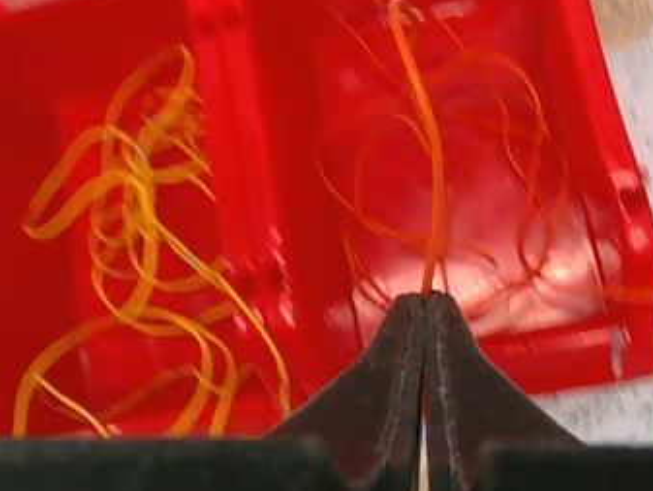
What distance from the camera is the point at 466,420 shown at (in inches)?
3.36

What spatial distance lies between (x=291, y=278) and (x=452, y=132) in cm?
10.7

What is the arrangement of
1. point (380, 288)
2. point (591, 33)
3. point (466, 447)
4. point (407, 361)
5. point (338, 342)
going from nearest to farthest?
point (466, 447) → point (407, 361) → point (591, 33) → point (338, 342) → point (380, 288)

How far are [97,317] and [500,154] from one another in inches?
7.13

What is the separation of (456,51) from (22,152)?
183 millimetres

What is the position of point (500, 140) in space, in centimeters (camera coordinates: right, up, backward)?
(7.1, 4.3, -30.3)

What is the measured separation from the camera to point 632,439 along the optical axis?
0.279m

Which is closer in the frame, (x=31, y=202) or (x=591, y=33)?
(x=591, y=33)

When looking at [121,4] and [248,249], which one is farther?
[121,4]

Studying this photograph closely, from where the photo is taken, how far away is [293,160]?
26.8cm

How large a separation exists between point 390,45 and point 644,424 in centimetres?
18.4

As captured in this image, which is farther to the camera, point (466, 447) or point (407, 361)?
point (407, 361)

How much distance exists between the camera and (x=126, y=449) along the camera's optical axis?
0.121 ft

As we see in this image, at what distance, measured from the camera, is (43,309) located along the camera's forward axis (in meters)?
0.318

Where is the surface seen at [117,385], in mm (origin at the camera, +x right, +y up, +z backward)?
(-85, -57, -329)

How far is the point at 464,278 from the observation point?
0.301m

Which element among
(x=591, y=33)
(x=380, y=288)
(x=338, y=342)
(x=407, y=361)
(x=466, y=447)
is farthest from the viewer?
(x=380, y=288)

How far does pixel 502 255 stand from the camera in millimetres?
298

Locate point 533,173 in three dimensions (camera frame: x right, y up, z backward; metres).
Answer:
(0.083, 0.029, -0.298)

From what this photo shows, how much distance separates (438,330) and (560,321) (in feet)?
0.604

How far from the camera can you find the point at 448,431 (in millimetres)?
82

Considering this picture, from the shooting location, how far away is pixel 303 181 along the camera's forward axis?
0.277m

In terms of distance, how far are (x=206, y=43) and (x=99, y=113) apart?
0.364 ft
